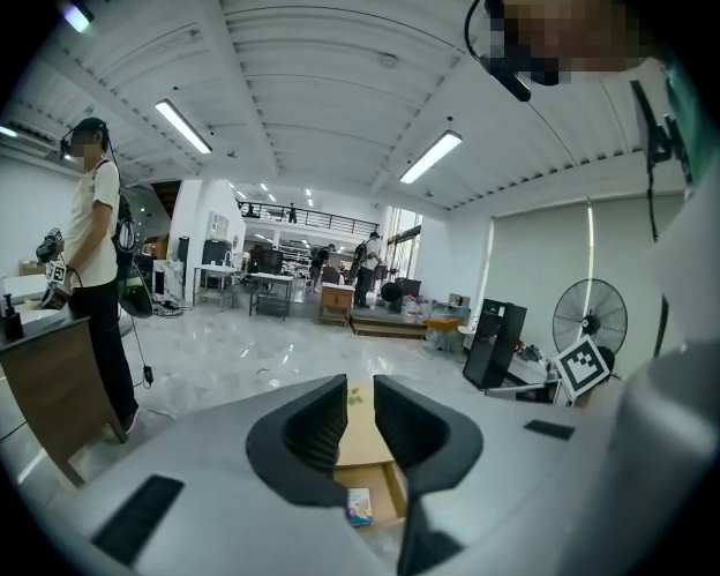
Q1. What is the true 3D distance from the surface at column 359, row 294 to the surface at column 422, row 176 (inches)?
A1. 110.5 inches

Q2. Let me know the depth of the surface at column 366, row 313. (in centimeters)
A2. 383.4 centimeters

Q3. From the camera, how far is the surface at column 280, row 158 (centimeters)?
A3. 259.3 centimeters

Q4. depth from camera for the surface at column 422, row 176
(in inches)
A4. 103.5 inches

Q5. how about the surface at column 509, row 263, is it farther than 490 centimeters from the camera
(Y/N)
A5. N

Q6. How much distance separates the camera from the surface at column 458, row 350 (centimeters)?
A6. 292.7 centimeters

